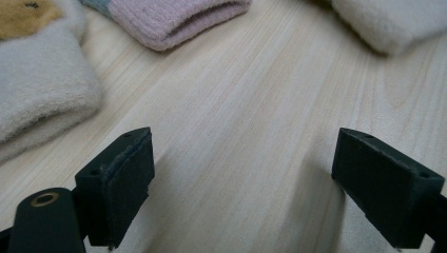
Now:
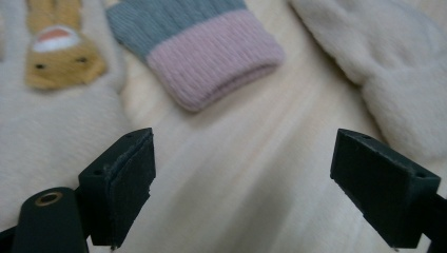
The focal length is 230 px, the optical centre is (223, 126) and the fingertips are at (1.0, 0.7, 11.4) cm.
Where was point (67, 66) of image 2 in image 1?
[15, 10]
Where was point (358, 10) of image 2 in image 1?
out of view
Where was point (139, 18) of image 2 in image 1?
out of view
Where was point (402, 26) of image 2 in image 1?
out of view
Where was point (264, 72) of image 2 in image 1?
[233, 12]
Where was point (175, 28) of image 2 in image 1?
out of view
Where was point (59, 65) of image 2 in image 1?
[5, 8]
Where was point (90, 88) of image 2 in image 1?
[45, 36]
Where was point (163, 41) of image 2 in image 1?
out of view
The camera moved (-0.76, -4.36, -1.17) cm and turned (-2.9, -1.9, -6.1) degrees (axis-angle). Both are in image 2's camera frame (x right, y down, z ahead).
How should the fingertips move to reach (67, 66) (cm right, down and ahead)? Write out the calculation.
Same point in image 1: (15, 10)
Lens distortion: small
With the camera's turn undone = (15, 10) rotated by (2.9, 1.9, 6.1) degrees = (37, -23)
Parallax in y = -23 - 66 = -89 px
Pixels from centre = -23 - 126 = -149 px
Depth = (focal length × move down - pixels from centre × move ahead) / parallax = (230 × (-4.36) - (-149) × (-1.17)) / (-89) = (-1002.8 - 174.33) / (-89) = -1177.13 / (-89) = 13.2 cm
Right of the camera = (x - centre x) × depth / focal length = (67 - 223) × 13.2 / 230 = -9.0 cm
Down from the camera = (y - centre y) × depth / focal length = (66 - 126) × 13.2 / 230 = -3.4 cm
Offset = (right, down, depth) - fingertips = (-9.0, -3.4, 13.2) - (1.0, 0.7, 11.4) = (-10.0, -4.1, 1.8) cm
Would the fingertips close on that exact spot? no
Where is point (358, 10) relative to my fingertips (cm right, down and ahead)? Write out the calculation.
Same point in image 1: out of view, so can't triangulate
Estimated depth ≈ 17.0 cm
Right of the camera ≈ 10.1 cm
Down from the camera ≈ -8.7 cm
Offset = (right, down, depth) - fingertips = (10.1, -8.7, 17.0) - (1.0, 0.7, 11.4) = (9.1, -9.4, 5.6) cm
Would the fingertips close on that exact spot? no
